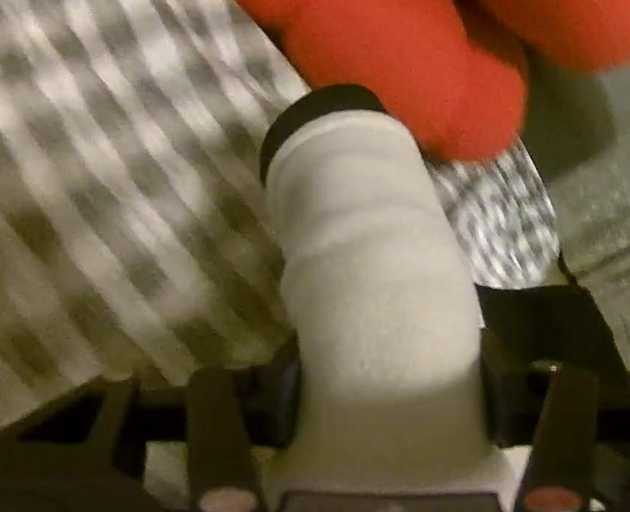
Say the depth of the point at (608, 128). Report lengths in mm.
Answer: 556 mm
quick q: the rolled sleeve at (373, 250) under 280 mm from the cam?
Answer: yes
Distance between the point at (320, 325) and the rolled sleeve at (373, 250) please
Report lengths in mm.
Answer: 23 mm
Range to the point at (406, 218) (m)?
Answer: 0.145 m
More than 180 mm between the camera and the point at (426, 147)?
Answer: yes
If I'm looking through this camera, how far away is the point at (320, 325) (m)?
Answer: 0.130 m
